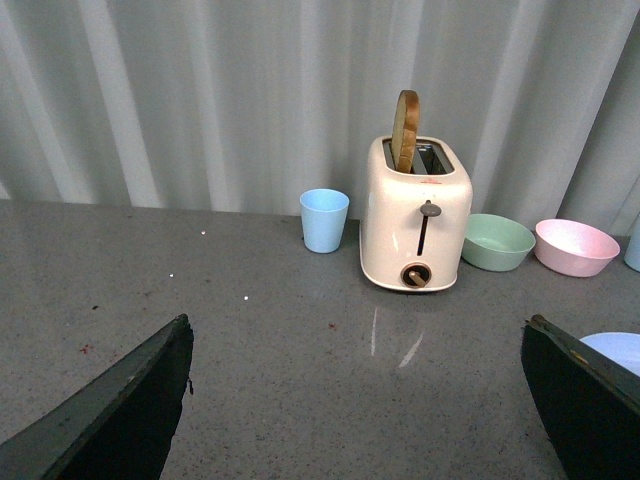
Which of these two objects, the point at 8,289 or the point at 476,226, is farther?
the point at 476,226

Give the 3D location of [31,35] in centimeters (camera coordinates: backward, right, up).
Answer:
(-60.9, -44.3, 32.3)

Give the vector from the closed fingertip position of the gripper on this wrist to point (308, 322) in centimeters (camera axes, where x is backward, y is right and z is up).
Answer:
(-40.3, -2.3, -7.5)

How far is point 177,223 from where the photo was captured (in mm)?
717

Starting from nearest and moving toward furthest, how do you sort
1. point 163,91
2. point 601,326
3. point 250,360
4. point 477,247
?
point 250,360
point 601,326
point 477,247
point 163,91

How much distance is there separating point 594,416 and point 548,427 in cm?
1.5

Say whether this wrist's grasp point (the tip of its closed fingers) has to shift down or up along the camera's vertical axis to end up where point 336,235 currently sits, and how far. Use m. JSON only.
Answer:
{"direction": "up", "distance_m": 0.038}

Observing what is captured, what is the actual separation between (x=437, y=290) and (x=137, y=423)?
0.51m

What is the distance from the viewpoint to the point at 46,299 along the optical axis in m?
0.53

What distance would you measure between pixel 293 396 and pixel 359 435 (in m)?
0.08

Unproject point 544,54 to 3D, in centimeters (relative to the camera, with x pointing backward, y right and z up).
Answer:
(-59.3, 33.7, 28.7)

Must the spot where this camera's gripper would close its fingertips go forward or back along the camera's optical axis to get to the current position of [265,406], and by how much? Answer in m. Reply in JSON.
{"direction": "forward", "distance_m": 0.296}

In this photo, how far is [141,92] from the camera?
2.133 ft

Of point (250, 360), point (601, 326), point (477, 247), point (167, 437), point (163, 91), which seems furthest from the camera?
point (163, 91)

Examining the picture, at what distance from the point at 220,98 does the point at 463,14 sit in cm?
38.8

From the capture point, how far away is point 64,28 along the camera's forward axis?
0.63m

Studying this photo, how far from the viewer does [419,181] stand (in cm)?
48.8

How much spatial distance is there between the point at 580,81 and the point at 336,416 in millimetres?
570

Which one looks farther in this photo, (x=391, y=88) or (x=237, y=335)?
(x=391, y=88)

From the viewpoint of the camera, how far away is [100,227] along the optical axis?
69.8cm

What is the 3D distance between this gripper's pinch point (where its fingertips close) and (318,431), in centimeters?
31.5

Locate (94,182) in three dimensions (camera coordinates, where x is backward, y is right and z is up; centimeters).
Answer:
(-76.9, -43.7, 12.3)

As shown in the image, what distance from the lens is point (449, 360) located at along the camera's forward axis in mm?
458

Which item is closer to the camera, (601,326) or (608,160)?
(601,326)

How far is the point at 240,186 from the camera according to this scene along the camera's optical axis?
742 millimetres

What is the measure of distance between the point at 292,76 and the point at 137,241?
367 millimetres

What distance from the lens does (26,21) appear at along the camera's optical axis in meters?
0.60
